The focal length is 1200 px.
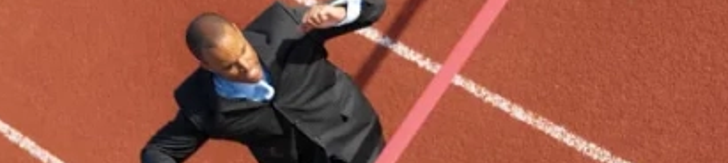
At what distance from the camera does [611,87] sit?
6.61 meters

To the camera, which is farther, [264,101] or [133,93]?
[133,93]

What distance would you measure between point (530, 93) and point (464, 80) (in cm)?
38

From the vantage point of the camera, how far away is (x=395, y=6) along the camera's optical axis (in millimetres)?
7155

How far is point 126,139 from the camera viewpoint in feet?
23.3

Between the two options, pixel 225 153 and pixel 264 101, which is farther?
pixel 225 153

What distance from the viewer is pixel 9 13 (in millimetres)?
7779

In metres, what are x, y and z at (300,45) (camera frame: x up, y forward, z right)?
(0.14, 4.64, -0.25)

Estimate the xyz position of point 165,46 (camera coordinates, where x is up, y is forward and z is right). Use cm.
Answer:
(21, 739, -123)

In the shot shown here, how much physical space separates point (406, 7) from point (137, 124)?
176 centimetres

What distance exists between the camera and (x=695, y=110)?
6451 millimetres

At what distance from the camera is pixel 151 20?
752cm

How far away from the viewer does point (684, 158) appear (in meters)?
6.33

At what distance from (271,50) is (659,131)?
2.73 m

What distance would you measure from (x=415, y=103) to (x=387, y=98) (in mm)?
175

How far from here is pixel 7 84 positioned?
752 centimetres

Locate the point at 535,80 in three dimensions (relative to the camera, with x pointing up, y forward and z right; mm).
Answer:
(5, 6741, 962)

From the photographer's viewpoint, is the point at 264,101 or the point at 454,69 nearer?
the point at 264,101

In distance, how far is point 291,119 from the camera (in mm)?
4691

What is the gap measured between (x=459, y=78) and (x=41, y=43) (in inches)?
108

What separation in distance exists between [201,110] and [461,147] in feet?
7.82
